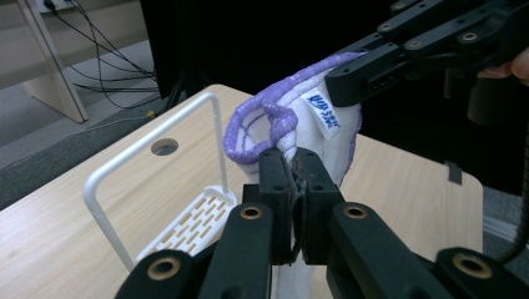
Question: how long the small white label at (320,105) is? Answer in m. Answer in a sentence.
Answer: The length of the small white label at (320,105) is about 0.027 m.

